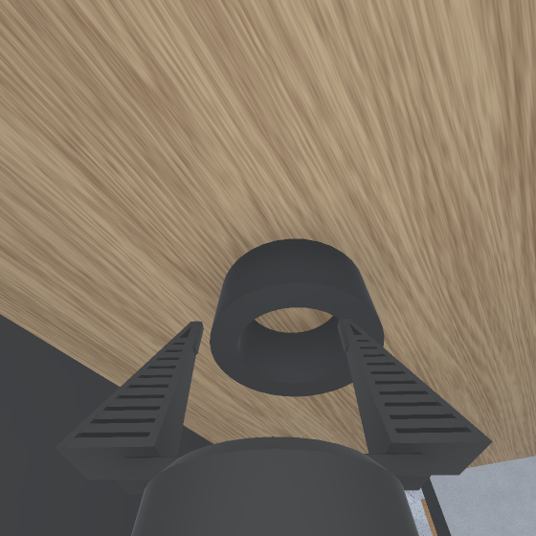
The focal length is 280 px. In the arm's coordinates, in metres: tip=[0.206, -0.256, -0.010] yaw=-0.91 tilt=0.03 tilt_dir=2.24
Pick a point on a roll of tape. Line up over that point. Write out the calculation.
Roll of tape: at (289, 286)
Where the gripper would land: (271, 292)
Gap right in the picture ≈ 0.010 m
Gap up in the picture ≈ 0.005 m
Picture right, in the arm's axes = (cos(yaw), sin(yaw)) = (cos(-0.91), sin(-0.91)) = (0.614, -0.790)
Picture up, in the arm's axes = (-sin(yaw), cos(yaw)) = (0.790, 0.614)
Move = gap right · picture right + gap up · picture up = 0.010 · (0.614, -0.790) + 0.005 · (0.790, 0.614) = (0.010, -0.005) m
Target = tip + move = (0.206, -0.256) + (0.010, -0.005) = (0.216, -0.261) m
Distance to move = √(0.010² + (-0.005)²) = 0.011 m
Lined up before moving (within 0.02 m)? 0.011 < 0.02, so yes
